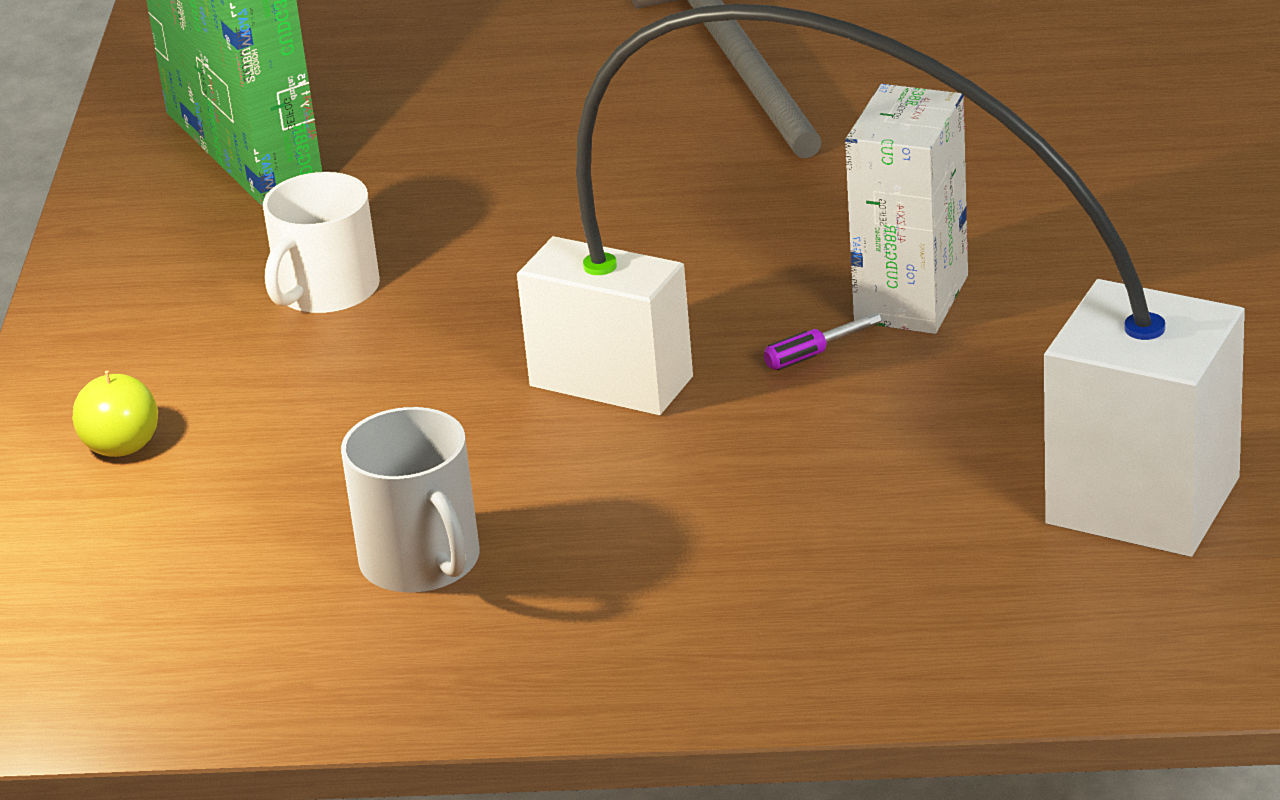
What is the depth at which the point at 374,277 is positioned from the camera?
264.2 centimetres

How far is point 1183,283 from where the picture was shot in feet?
8.418

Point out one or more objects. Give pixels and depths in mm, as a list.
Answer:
- box (907, 206): 2477 mm
- mug (320, 243): 2591 mm

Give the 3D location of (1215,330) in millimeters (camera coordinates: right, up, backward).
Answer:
(388, 47, -2249)

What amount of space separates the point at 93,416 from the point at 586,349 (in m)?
0.365

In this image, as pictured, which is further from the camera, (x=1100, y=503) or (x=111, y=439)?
(x=111, y=439)

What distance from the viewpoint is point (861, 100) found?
2839 millimetres

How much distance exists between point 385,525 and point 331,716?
0.148 m

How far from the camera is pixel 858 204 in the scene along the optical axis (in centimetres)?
249.3

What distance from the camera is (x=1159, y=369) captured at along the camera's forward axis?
7.270 ft

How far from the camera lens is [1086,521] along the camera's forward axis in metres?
2.306

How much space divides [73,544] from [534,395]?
1.187ft

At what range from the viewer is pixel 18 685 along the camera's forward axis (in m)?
2.265

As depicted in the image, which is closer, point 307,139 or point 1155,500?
point 1155,500

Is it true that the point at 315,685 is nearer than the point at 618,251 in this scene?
Yes

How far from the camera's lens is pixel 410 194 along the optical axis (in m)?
2.767

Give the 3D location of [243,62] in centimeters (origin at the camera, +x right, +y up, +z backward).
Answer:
(-31.9, 27.2, -269.1)

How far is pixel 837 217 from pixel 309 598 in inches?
23.77
